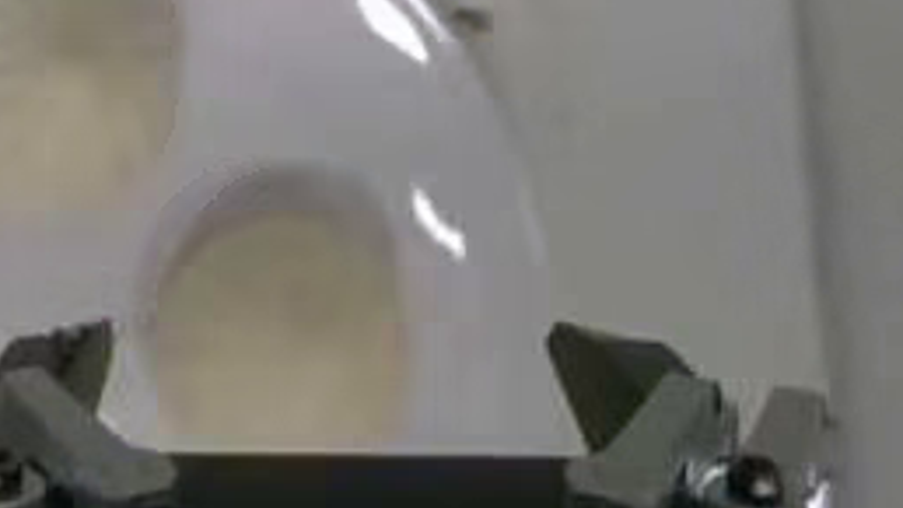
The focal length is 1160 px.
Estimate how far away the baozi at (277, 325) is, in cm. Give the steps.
Physical size ≈ 8.4 cm
Edge pixels: (152, 325), (404, 325)
Apparent size = 404 - 152 = 252 px
Distance from the camera = focal length × physical size / apparent size = 1160 × 8.4 / 252 = 38.7 cm
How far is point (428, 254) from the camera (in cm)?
38.5
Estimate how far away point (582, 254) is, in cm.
41.6
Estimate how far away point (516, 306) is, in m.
0.39
